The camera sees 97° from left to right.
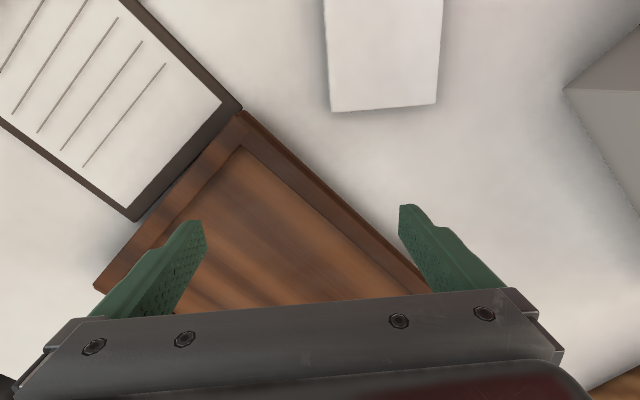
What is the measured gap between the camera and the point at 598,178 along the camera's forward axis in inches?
9.59

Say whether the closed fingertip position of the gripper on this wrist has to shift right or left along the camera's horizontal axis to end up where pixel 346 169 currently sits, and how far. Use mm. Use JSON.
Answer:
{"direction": "right", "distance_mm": 32}

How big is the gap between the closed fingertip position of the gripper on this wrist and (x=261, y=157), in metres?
0.067

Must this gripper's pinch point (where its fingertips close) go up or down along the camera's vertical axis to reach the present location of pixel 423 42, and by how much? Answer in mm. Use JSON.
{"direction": "up", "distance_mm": 118}

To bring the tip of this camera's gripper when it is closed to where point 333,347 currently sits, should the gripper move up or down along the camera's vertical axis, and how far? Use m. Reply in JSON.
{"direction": "down", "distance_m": 0.017}

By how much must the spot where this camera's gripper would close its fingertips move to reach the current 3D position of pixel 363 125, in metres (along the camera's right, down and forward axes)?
(0.044, -0.073, 0.057)

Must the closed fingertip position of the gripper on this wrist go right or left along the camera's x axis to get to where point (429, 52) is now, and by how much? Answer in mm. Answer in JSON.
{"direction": "right", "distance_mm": 83}

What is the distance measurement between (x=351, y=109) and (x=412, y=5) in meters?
0.071

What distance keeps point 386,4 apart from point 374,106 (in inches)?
2.38

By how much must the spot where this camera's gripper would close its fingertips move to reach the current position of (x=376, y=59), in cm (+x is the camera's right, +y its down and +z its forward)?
(4.8, -10.9, 2.5)

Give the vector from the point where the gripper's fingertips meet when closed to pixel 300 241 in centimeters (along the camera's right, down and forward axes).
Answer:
(-0.6, 1.9, 7.5)

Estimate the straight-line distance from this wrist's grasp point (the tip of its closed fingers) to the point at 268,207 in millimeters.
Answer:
69

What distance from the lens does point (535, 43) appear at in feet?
0.658

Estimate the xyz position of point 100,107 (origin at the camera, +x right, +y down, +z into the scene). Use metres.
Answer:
(-0.158, -0.067, 0.204)

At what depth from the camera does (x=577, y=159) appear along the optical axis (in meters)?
0.236

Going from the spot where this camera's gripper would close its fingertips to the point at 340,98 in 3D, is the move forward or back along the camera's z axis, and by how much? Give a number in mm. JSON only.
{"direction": "forward", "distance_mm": 34}

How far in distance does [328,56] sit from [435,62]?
72 millimetres

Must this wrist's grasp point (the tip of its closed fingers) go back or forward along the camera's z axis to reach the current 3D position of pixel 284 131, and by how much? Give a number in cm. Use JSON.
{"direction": "forward", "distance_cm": 5.7}

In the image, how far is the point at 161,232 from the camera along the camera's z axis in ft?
0.726

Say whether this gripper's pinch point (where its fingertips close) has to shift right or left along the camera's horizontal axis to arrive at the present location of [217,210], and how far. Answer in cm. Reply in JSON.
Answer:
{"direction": "left", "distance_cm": 7.1}
